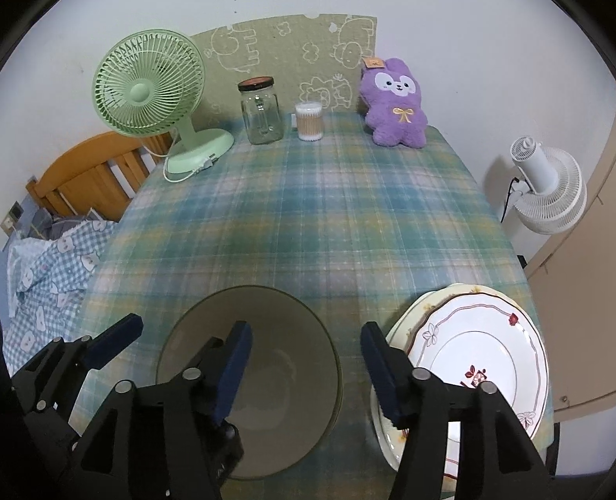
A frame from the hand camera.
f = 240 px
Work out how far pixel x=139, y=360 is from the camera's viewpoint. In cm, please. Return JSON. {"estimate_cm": 21.9}
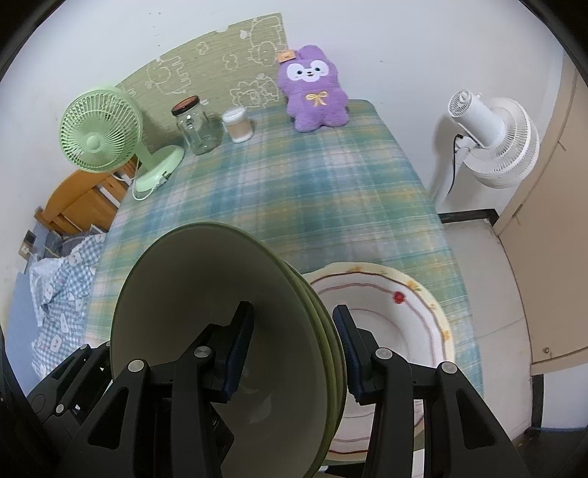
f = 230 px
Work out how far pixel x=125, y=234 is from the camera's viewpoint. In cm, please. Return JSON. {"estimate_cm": 42.0}
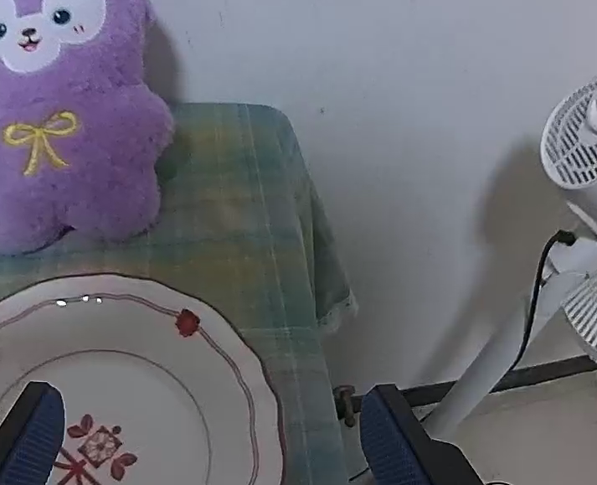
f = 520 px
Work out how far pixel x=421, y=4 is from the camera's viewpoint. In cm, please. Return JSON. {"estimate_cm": 38.4}
